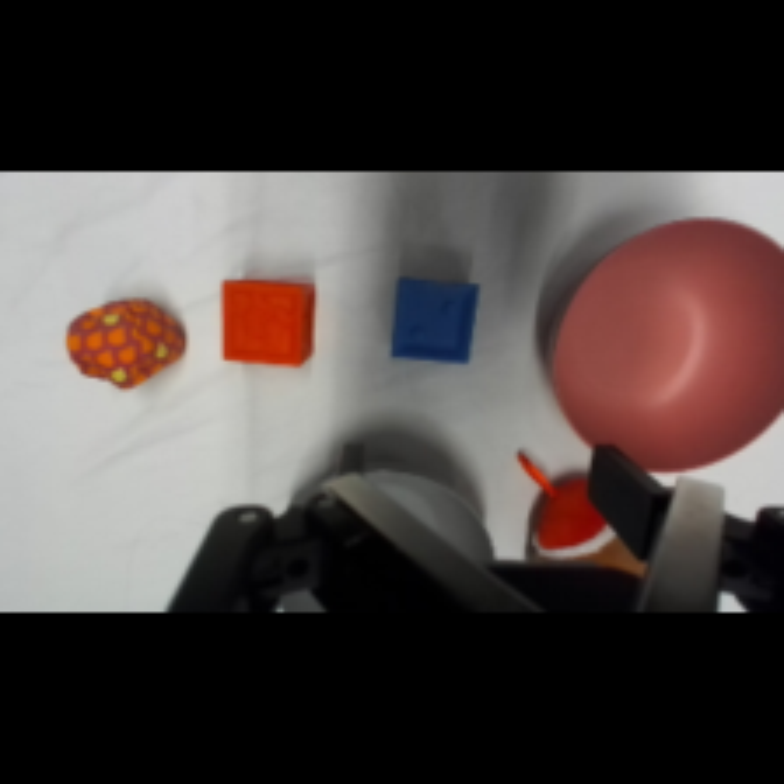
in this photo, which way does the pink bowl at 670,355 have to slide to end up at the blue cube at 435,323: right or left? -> left
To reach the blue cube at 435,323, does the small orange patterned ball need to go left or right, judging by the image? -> right
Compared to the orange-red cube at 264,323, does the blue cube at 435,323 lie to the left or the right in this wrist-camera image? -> right
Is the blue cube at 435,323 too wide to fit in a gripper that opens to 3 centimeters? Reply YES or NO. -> YES
